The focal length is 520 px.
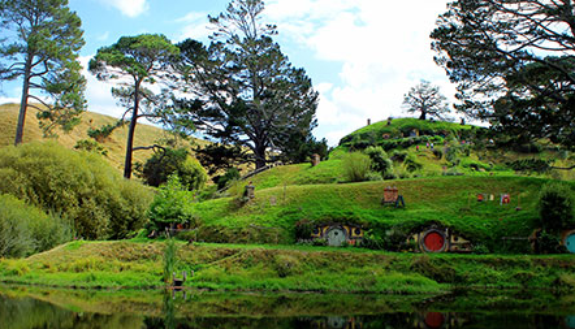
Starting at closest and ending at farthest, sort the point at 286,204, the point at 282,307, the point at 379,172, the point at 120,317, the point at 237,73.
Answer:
the point at 120,317, the point at 282,307, the point at 286,204, the point at 379,172, the point at 237,73

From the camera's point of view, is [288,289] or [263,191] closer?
[288,289]

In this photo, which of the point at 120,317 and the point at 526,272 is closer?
the point at 120,317

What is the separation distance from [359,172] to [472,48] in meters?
12.3

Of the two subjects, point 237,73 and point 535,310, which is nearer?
point 535,310

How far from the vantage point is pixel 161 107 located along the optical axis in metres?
50.8

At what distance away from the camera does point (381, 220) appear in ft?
98.2

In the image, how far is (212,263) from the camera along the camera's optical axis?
83.2ft

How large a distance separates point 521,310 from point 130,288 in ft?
52.0

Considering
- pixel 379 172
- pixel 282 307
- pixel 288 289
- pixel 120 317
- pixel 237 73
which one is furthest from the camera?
pixel 237 73

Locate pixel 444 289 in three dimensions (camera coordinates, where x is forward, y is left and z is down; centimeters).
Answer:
(2273, -697, 556)

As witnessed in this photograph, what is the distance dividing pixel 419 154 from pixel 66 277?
136 ft

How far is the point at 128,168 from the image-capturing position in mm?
48291

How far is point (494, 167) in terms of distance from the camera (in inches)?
2112

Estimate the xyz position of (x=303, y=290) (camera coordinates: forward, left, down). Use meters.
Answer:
(22.62, -0.72, 5.58)

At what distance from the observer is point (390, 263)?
986 inches

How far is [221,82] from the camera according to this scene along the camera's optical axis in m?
54.8

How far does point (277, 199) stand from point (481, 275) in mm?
14579

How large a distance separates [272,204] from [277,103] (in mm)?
22832

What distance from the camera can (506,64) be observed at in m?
34.0

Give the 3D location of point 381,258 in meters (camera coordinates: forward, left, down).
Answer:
(25.57, -4.71, 4.68)

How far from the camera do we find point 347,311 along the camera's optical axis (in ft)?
56.7

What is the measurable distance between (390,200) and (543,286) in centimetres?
1100
